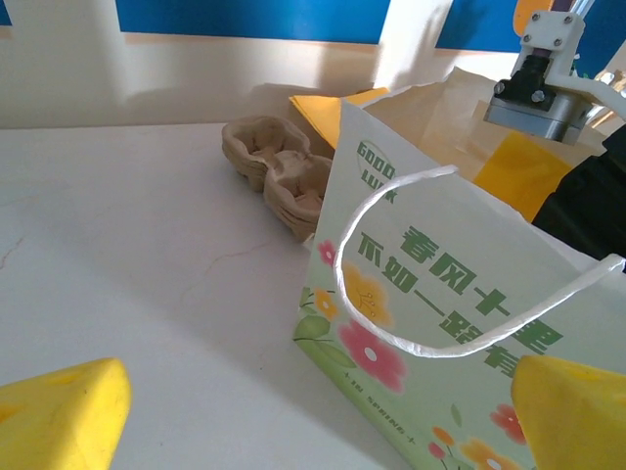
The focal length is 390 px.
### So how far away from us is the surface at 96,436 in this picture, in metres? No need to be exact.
0.08 meters

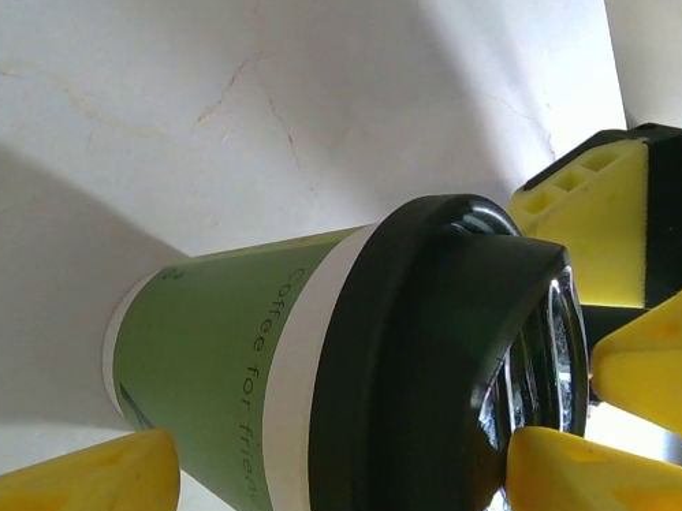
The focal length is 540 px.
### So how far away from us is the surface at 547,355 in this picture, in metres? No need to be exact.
0.11 meters

